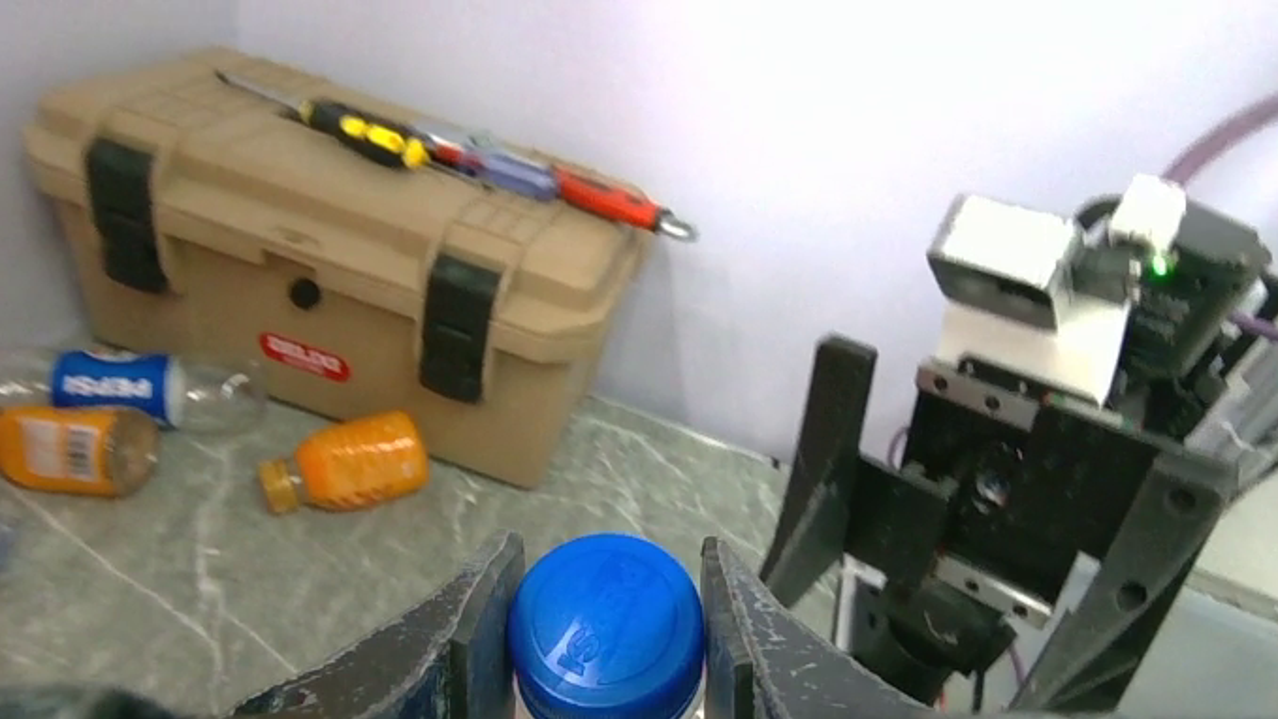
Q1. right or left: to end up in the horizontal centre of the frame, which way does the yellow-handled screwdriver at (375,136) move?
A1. right

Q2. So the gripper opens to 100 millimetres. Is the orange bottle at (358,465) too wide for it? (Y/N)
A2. N

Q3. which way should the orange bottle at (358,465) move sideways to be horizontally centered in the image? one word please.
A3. right

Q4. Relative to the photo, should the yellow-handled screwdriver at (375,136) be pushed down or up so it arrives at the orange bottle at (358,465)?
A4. down

